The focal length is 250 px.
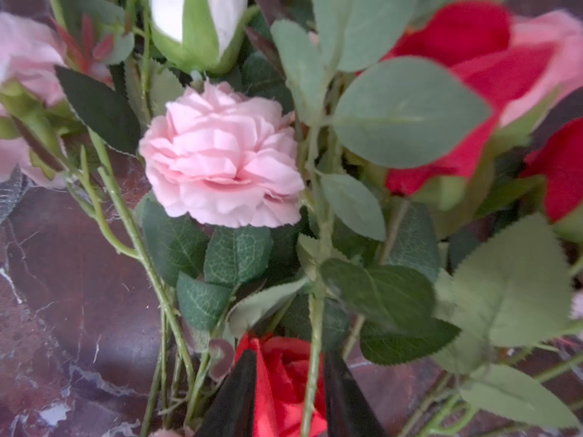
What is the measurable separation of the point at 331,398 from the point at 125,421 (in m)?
0.182

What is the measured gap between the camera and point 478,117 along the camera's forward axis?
64 mm

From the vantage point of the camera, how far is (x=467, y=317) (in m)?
0.137

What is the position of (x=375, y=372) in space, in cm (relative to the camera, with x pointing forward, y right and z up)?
(17.5, 5.9, -10.2)

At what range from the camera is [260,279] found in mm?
131

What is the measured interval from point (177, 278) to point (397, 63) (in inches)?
4.70

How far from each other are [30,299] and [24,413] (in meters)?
0.079

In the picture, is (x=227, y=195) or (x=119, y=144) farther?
(x=119, y=144)

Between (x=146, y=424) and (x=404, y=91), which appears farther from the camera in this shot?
(x=146, y=424)

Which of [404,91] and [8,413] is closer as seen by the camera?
[404,91]

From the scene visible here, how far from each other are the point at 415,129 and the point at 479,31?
0.029 meters

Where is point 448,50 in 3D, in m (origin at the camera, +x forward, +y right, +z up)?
(0.072, 0.045, 0.046)

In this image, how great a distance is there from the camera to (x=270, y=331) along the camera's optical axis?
153mm

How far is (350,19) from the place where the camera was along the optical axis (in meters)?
0.073

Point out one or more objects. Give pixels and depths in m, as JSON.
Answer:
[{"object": "red rose", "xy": [284, 378], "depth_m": 0.127}]

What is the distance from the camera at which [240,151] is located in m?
0.090

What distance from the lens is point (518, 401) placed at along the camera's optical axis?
5.60 inches

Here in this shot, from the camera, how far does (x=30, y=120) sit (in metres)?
0.102
